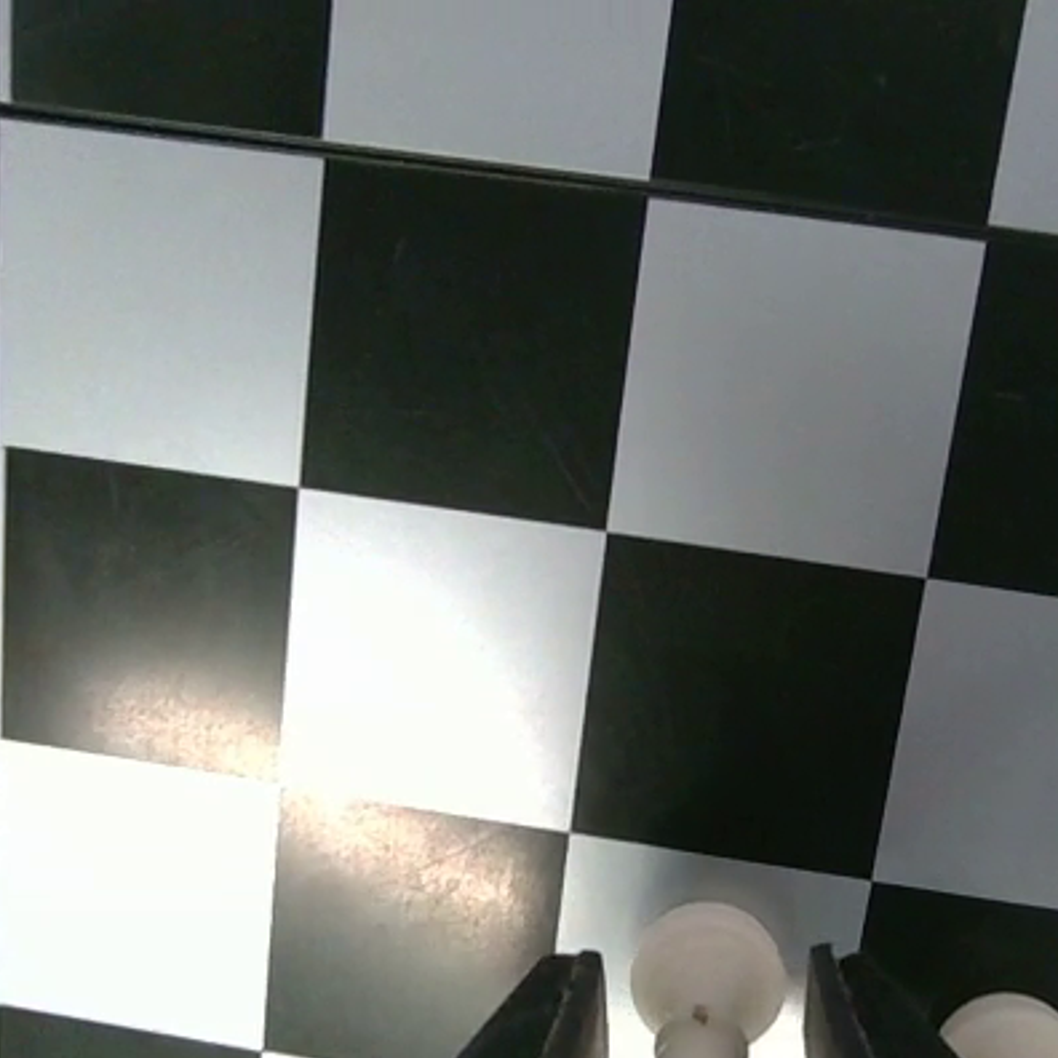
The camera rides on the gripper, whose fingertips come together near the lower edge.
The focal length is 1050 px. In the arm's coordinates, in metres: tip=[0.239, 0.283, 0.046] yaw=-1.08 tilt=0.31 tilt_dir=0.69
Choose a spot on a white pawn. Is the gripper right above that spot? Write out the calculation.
White pawn: pixel (706, 965)
Where the gripper would land: (706, 991)
Error right in the image ≈ 0.000 m
Error up in the image ≈ 0.001 m
Image right, in the arm's axes = (cos(yaw), sin(yaw)) = (cos(-1.08), sin(-1.08)) = (0.471, -0.882)
Image up, in the arm's axes = (-sin(yaw), cos(yaw)) = (0.882, 0.471)
Move = error right × image right + error up × image up = 0.000 × (0.471, -0.882) + 0.001 × (0.882, 0.471) = (0.001, 0.000) m
Target = tip + move = (0.239, 0.283) + (0.001, 0.000) = (0.240, 0.283) m
Distance to move = √(0.001² + 0.000²) = 0.001 m
Lined up (within 0.02 m)? 0.001 < 0.02, so yes
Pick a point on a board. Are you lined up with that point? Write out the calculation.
Board: pixel (909, 479)
Where the gripper would land: (706, 991)
Error right in the image ≈ 0.019 m
Error up in the image ≈ 0.049 m
Image right, in the arm's axes = (cos(yaw), sin(yaw)) = (cos(-1.08), sin(-1.08)) = (0.471, -0.882)
Image up, in the arm's axes = (-sin(yaw), cos(yaw)) = (0.882, 0.471)
Move = error right × image right + error up × image up = 0.019 × (0.471, -0.882) + 0.049 × (0.882, 0.471) = (0.052, 0.006) m
Target = tip + move = (0.239, 0.283) + (0.052, 0.006) = (0.291, 0.289) m
Distance to move = √(0.052² + 0.006²) = 0.052 m
Lined up (within 0.02 m)? 0.052 ≥ 0.02, so no
